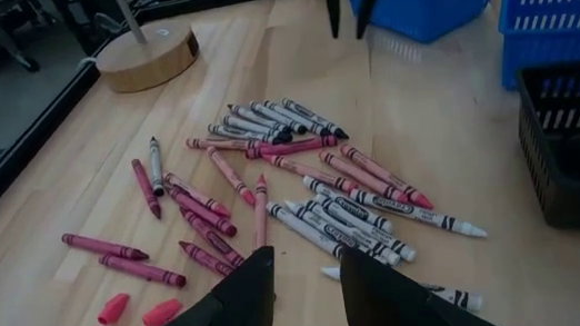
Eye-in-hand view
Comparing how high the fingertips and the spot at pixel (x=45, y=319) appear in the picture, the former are higher.
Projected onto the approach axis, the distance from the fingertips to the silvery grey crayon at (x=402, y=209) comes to 13.5 cm.
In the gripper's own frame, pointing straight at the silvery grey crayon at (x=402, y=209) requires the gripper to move down.
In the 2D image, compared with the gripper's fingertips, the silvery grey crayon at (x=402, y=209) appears higher.
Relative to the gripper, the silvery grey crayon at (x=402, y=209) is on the right.
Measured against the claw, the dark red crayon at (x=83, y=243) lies left.
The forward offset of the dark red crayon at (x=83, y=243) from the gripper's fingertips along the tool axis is 17.0 cm.
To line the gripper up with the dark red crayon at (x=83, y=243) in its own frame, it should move 17.2 cm left and 7.8 cm down.
